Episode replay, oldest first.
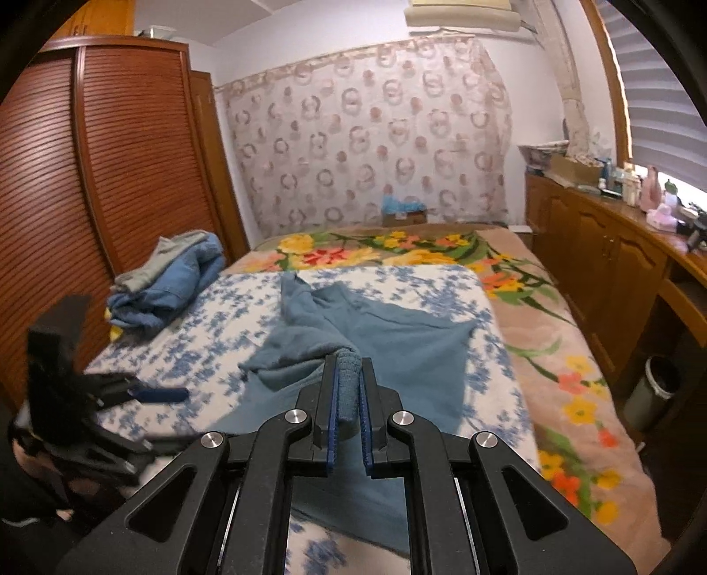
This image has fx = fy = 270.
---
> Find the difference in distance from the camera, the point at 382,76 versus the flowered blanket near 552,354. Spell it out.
one thousand twenty millimetres
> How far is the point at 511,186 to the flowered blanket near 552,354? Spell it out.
one thousand seven hundred sixty-three millimetres
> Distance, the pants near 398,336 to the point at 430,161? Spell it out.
one thousand nine hundred forty-two millimetres
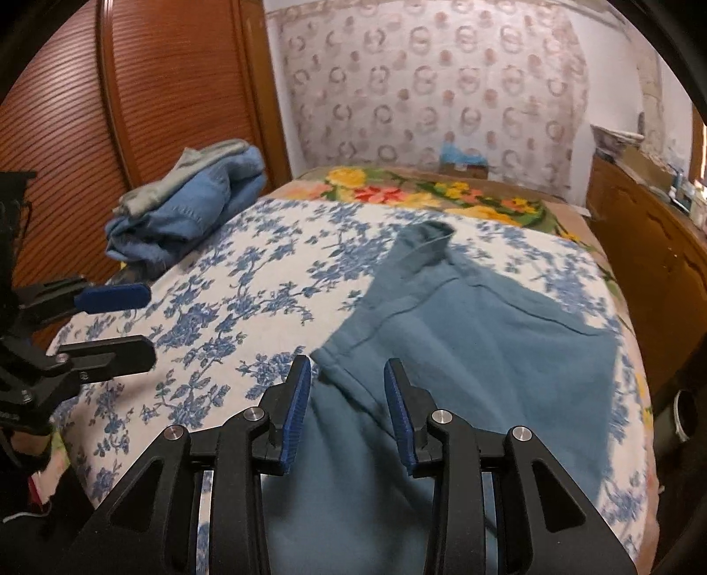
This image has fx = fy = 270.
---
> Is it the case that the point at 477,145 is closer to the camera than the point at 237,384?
no
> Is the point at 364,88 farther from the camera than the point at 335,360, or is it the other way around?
the point at 364,88
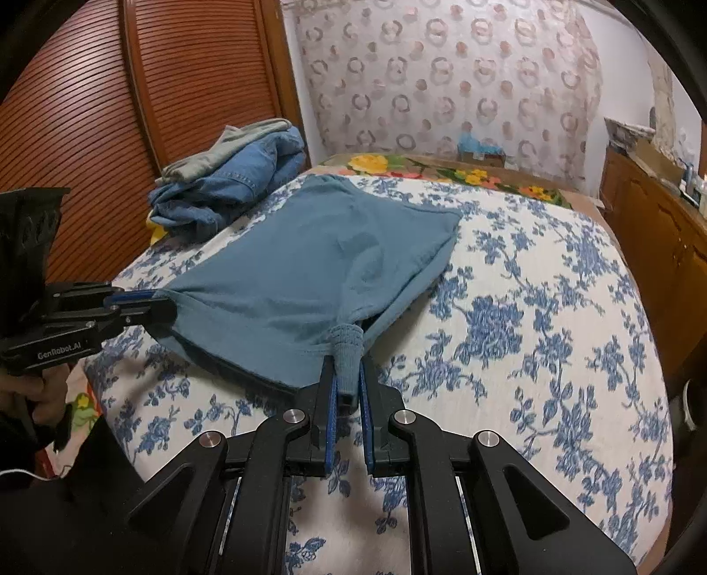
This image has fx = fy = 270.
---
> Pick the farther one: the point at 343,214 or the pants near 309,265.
the point at 343,214
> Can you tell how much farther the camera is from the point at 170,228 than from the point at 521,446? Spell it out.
two hundred seventy-two millimetres
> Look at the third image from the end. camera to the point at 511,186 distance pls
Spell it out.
one thousand seven hundred fifty-three millimetres
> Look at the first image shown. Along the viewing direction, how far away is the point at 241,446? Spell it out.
sixty-nine millimetres
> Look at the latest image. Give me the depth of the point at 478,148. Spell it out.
one thousand five hundred thirty-seven millimetres
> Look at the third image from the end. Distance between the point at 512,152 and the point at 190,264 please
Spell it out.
two thousand two hundred twenty-three millimetres
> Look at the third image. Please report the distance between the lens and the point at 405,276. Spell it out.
two hundred twelve millimetres
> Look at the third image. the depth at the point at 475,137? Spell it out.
one thousand five hundred ninety-one millimetres
